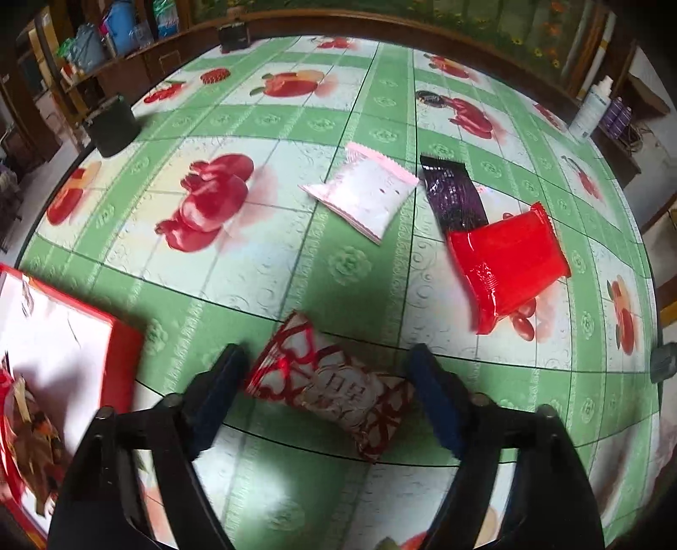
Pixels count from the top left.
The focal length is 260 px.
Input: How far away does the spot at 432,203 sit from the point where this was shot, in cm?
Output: Roughly 15.4 cm.
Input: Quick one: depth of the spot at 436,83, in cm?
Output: Around 25.3 cm.
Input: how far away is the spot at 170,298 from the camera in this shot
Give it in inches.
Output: 5.2 in, roughly.
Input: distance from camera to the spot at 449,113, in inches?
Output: Around 8.6 in.
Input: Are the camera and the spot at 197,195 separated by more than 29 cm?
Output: no
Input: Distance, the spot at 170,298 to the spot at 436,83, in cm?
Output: It's about 37.9 cm.
